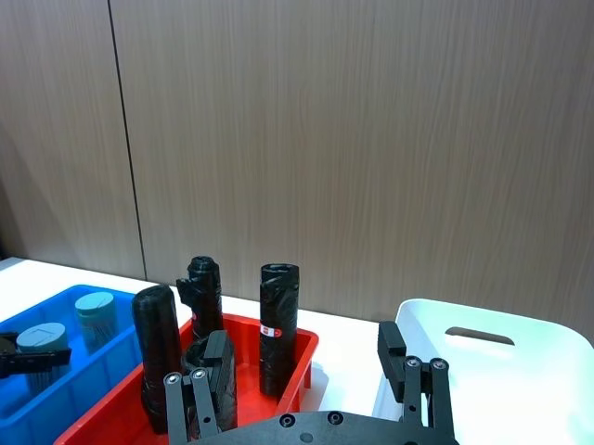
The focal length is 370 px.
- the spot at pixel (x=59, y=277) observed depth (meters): 0.755
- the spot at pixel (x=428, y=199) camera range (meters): 0.532
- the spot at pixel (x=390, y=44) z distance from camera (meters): 0.485
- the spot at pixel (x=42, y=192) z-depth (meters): 0.757
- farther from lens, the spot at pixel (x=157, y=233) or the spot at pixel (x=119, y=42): spot at pixel (x=157, y=233)
